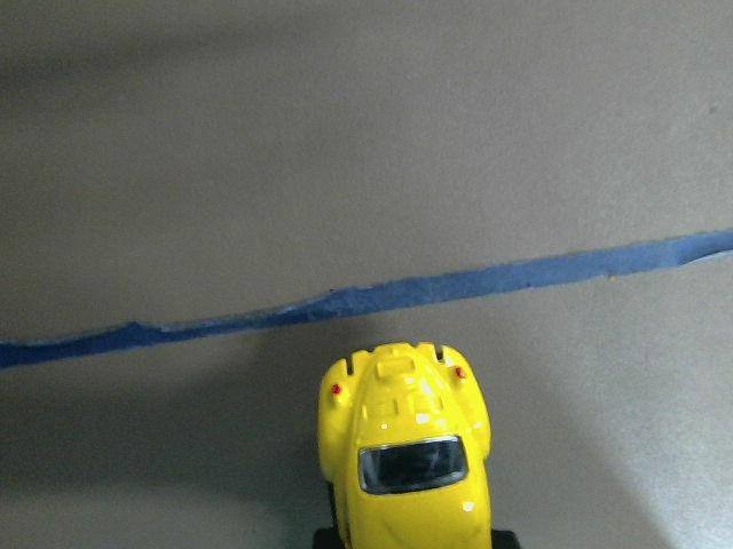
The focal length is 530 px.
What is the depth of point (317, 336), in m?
0.174
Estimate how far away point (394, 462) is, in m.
0.123
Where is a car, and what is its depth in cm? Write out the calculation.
Position in the image: (403, 416)
Opposite edges: (318, 445), (489, 445)
Apparent span = 489 - 318 = 171 px
Actual span ≈ 4.3 cm
Distance = focal length * actual span / apparent span = 530 * 4.3 / 171 = 13.3 cm
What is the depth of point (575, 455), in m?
0.192
